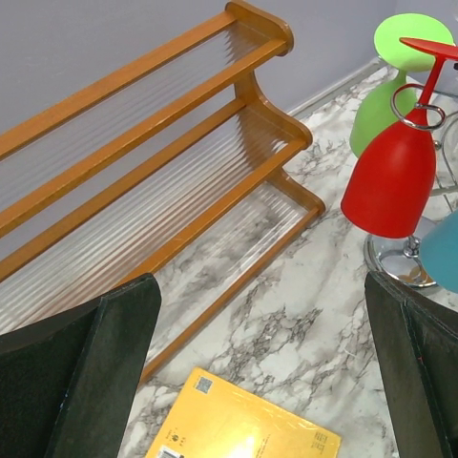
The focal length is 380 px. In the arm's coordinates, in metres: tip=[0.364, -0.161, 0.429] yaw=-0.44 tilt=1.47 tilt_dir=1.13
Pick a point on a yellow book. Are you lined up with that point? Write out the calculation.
Yellow book: pixel (216, 420)
Spot straight below the gripper: (277, 422)
Gap right in the picture ≈ -0.080 m
Gap up in the picture ≈ 0.003 m
Picture right, in the arm's axes = (cos(yaw), sin(yaw)) = (cos(-0.44), sin(-0.44)) = (0.905, -0.426)
Picture up, in the arm's axes = (-sin(yaw), cos(yaw)) = (0.426, 0.905)
Move = gap right * picture right + gap up * picture up = -0.080 * (0.905, -0.426) + 0.003 * (0.426, 0.905) = (-0.071, 0.037) m
Target = tip + move = (0.364, -0.161) + (-0.071, 0.037) = (0.293, -0.124) m
Distance to move = sqrt((-0.071)^2 + 0.037^2) = 0.080 m
Lined up (within 0.02 m)? 0.080 >= 0.02, so no
